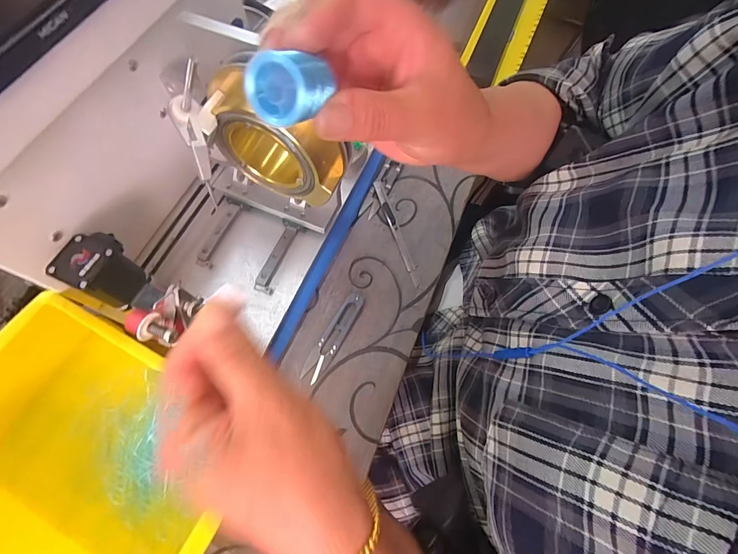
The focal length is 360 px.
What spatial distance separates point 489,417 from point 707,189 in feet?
0.57

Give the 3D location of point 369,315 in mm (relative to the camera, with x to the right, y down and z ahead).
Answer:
(0, 42, 397)

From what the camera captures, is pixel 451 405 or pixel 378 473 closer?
pixel 451 405

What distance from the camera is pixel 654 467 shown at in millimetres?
155

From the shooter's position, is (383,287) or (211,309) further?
(383,287)

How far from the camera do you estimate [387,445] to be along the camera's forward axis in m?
0.44

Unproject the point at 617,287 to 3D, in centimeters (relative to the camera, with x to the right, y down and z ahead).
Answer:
(13.8, 0.6, 20.2)

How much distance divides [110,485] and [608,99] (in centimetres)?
53.5

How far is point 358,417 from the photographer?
0.36m

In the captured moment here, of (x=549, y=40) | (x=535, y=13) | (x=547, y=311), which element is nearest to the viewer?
(x=547, y=311)

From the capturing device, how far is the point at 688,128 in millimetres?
209

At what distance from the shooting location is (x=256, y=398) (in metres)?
0.16

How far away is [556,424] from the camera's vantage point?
19.2 centimetres

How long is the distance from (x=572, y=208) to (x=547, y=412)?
13.9cm

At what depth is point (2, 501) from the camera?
0.31m

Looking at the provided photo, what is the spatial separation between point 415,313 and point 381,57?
26.6 cm

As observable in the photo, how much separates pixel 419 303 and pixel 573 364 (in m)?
0.21

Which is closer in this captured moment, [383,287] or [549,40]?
[383,287]

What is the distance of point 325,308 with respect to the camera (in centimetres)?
40.2

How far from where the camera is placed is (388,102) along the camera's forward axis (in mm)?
172

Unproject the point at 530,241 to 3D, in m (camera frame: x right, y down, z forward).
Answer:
(0.116, -0.026, 0.260)

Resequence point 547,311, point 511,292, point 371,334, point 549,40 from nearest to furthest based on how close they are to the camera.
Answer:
point 547,311
point 511,292
point 371,334
point 549,40

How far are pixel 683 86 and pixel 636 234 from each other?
9.9cm
